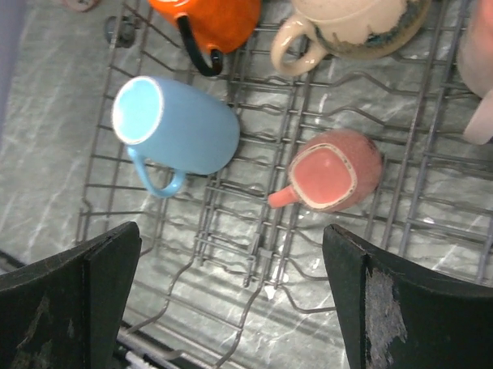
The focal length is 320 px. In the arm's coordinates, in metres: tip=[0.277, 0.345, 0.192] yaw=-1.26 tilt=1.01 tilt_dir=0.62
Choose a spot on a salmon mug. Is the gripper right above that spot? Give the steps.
Salmon mug: at (332, 173)
Spot straight below the gripper: (319, 219)
Gap right in the picture ≈ 0.031 m
Gap up in the picture ≈ 0.033 m
Picture right, in the arm's axes = (cos(yaw), sin(yaw)) = (cos(-1.26), sin(-1.26)) = (0.306, -0.952)
Picture up, in the arm's axes = (-sin(yaw), cos(yaw)) = (0.952, 0.306)
Move = gap right · picture right + gap up · picture up = 0.031 · (0.306, -0.952) + 0.033 · (0.952, 0.306) = (0.041, -0.019) m
New position = tip + move = (0.277, 0.345) + (0.041, -0.019) = (0.318, 0.326) m
Length of the move = √(0.041² + (-0.019)²) = 0.045 m
Lined up (within 0.02 m)? 0.045 ≥ 0.02, so no
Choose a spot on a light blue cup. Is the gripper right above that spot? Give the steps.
Light blue cup: at (173, 125)
Spot straight below the gripper: (319, 219)
Gap right in the picture ≈ -0.094 m
Gap up in the picture ≈ 0.077 m
Picture right, in the arm's axes = (cos(yaw), sin(yaw)) = (cos(-1.26), sin(-1.26)) = (0.306, -0.952)
Picture up, in the arm's axes = (-sin(yaw), cos(yaw)) = (0.952, 0.306)
Move = gap right · picture right + gap up · picture up = -0.094 · (0.306, -0.952) + 0.077 · (0.952, 0.306) = (0.045, 0.113) m
New position = tip + move = (0.277, 0.345) + (0.045, 0.113) = (0.322, 0.458) m
Length of the move = √(0.045² + 0.113²) = 0.122 m
Lined up (within 0.02 m)? 0.122 ≥ 0.02, so no
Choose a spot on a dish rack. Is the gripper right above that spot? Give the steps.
Dish rack: at (230, 290)
Spot straight below the gripper: (319, 219)
Gap right in the picture ≈ -0.096 m
Gap up in the picture ≈ -0.079 m
Picture right, in the arm's axes = (cos(yaw), sin(yaw)) = (cos(-1.26), sin(-1.26)) = (0.306, -0.952)
Picture up, in the arm's axes = (-sin(yaw), cos(yaw)) = (0.952, 0.306)
Move = gap right · picture right + gap up · picture up = -0.096 · (0.306, -0.952) + (-0.079) · (0.952, 0.306) = (-0.105, 0.067) m
New position = tip + move = (0.277, 0.345) + (-0.105, 0.067) = (0.172, 0.412) m
Length of the move = √((-0.105)² + 0.067²) = 0.125 m
Lined up (within 0.02 m)? 0.125 ≥ 0.02, so no
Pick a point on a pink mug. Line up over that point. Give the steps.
Pink mug: at (477, 48)
Spot straight below the gripper: (319, 219)
Gap right in the picture ≈ 0.120 m
Gap up in the picture ≈ 0.117 m
Picture right, in the arm's axes = (cos(yaw), sin(yaw)) = (cos(-1.26), sin(-1.26)) = (0.306, -0.952)
Picture up, in the arm's axes = (-sin(yaw), cos(yaw)) = (0.952, 0.306)
Move = gap right · picture right + gap up · picture up = 0.120 · (0.306, -0.952) + 0.117 · (0.952, 0.306) = (0.148, -0.078) m
New position = tip + move = (0.277, 0.345) + (0.148, -0.078) = (0.425, 0.267) m
Length of the move = √(0.148² + (-0.078)²) = 0.167 m
Lined up to begin with (within 0.02 m)? 0.167 ≥ 0.02, so no
